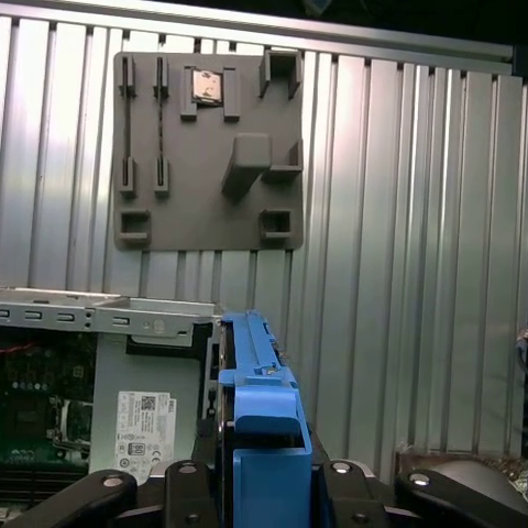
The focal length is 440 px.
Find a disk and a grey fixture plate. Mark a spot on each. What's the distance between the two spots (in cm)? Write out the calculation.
Disk: pixel (262, 441), depth ≈ 11.7 cm
Grey fixture plate: pixel (209, 149), depth ≈ 47.8 cm
Offset across the image ≈ 18.2 cm
Depth offset = 47.8 - 11.7 = 36.1 cm
Total distance = √(offset across the image² + depth offset²) = √(18.2² + 36.1²) = 40.4 cm
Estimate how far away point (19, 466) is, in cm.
44.2
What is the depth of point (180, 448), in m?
0.319
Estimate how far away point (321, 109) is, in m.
0.501
